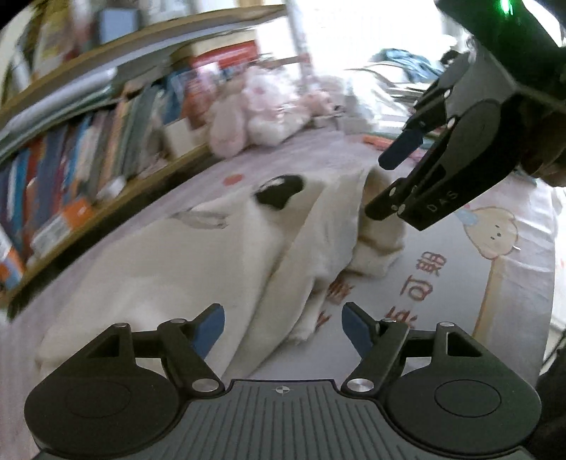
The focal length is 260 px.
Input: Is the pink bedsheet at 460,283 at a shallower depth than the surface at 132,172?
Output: Yes.
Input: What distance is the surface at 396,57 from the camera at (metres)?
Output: The camera is 1.109 m from the surface at 396,57.
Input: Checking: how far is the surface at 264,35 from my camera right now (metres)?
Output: The depth is 0.545 m.
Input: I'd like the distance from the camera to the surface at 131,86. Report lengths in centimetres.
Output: 43.0 cm, roughly.
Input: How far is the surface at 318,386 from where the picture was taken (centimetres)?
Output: Looks like 5.9 cm.
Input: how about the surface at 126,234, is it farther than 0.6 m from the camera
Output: No.
